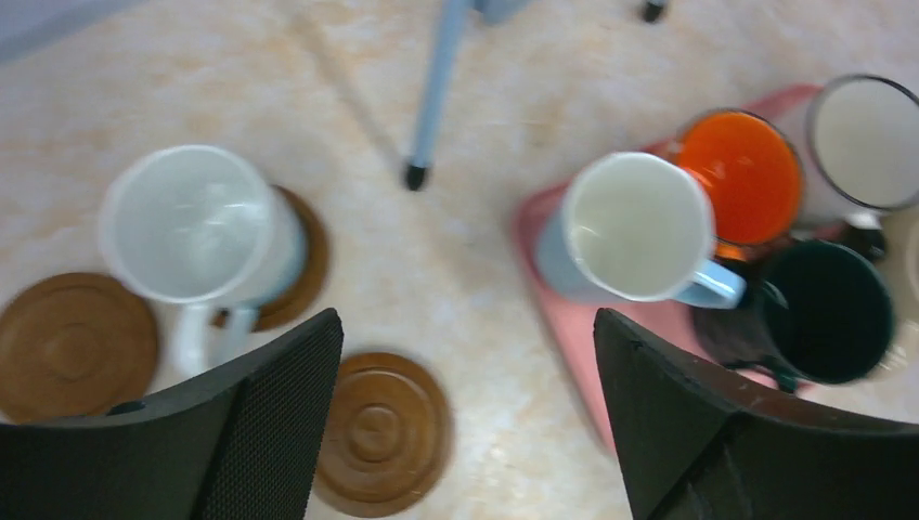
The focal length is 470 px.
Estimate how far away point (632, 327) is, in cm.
12.3
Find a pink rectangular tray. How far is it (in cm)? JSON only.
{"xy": [661, 316], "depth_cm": 35.6}
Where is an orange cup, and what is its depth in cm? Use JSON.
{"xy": [738, 156], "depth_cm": 30.6}
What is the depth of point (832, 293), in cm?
31.0
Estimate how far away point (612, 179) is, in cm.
27.4
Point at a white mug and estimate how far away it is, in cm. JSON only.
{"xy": [202, 241], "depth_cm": 32.2}
